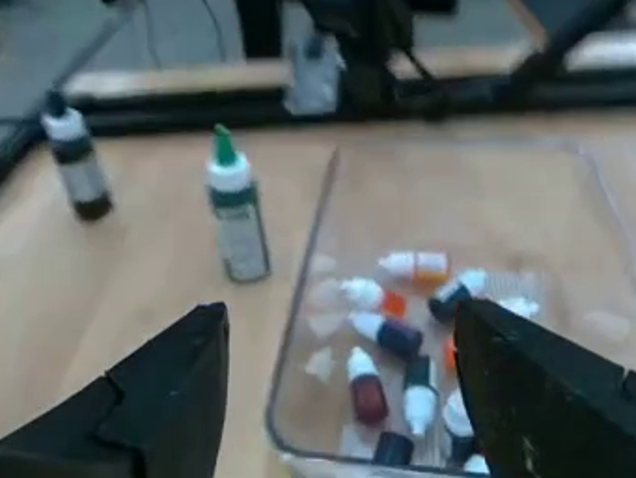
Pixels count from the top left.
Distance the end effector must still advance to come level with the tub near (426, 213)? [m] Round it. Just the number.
0.37
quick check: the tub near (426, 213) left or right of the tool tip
right
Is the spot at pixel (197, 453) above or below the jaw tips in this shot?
below
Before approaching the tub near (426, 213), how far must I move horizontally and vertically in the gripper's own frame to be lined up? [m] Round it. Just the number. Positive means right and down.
0.11, 0.12
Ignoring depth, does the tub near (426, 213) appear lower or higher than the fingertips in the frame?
higher
